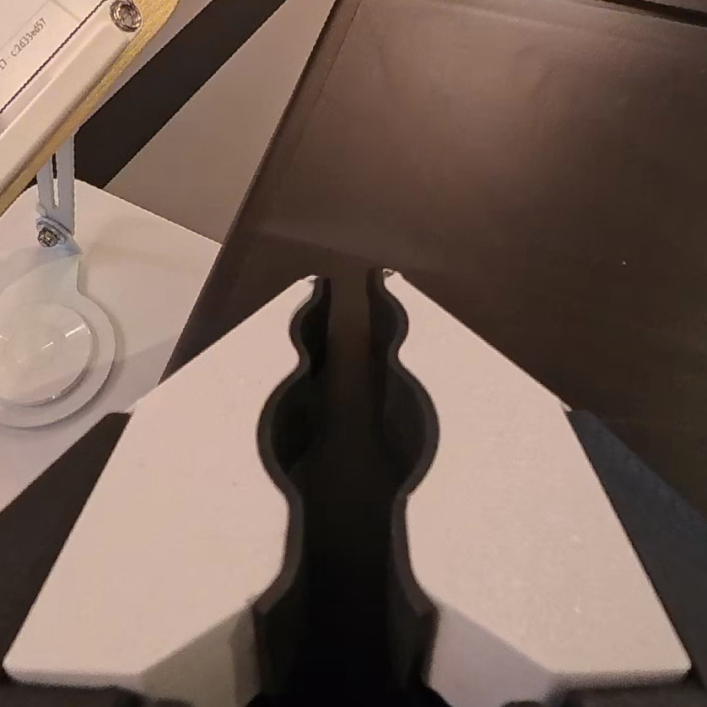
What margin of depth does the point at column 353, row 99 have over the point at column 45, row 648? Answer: 118 millimeters
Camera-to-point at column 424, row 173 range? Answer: 173 millimeters
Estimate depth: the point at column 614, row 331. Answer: 155 millimeters
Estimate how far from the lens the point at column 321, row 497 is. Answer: 140 millimeters
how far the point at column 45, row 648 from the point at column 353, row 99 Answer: 156 millimeters
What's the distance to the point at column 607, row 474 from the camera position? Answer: 85 millimeters
